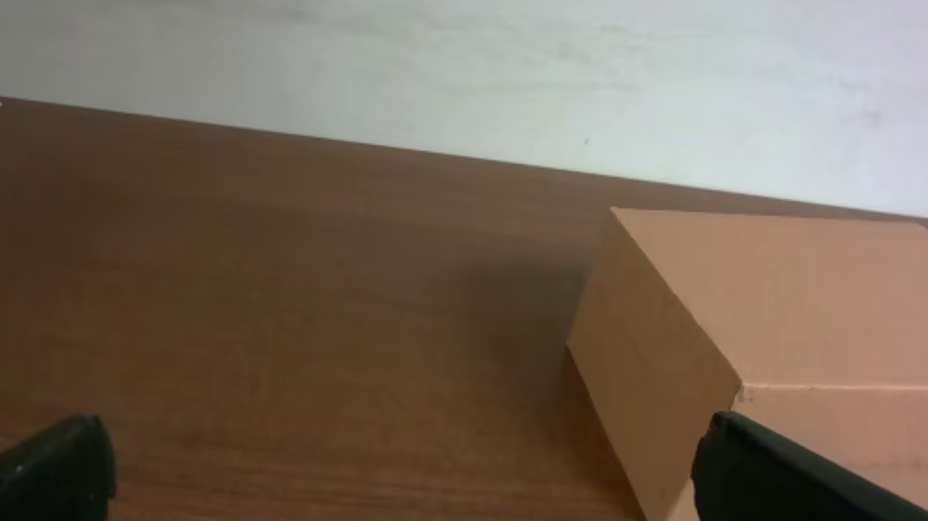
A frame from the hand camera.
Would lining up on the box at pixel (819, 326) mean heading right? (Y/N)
Y
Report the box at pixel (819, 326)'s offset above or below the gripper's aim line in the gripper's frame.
3.1 inches down
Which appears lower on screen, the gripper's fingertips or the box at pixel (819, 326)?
the gripper's fingertips
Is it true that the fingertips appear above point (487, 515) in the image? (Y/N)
Y
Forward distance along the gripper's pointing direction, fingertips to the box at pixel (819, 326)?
5.6 inches
